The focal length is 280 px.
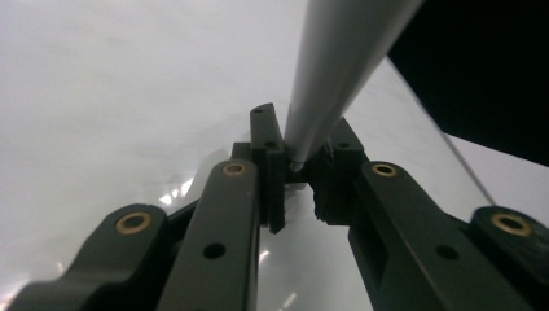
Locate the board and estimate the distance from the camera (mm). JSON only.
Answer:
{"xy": [130, 97], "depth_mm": 102}

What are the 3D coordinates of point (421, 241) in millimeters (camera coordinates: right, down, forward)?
(29, 17, 55)

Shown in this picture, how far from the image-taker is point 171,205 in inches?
3.76

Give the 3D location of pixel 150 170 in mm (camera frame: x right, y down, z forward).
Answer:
(-42, 5, 96)

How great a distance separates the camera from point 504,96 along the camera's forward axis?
0.308 metres

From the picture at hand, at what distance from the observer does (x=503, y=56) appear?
0.916 feet

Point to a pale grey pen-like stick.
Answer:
(337, 64)

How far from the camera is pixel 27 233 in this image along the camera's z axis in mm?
75

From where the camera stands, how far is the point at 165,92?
10.9 centimetres

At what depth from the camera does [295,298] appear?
10.6cm

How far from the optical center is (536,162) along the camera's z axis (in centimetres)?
34.9

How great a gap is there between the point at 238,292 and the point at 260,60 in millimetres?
118

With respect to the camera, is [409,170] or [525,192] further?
[525,192]

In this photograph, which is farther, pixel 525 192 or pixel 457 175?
pixel 525 192

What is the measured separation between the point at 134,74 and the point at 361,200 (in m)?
0.092

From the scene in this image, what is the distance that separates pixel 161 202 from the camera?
0.094 meters

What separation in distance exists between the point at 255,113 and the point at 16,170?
0.075 metres
